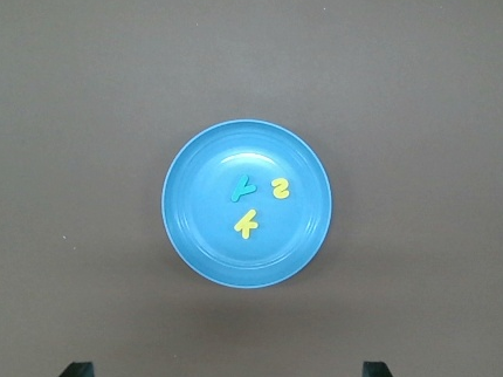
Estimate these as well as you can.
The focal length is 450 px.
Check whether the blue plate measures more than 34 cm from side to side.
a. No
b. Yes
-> a
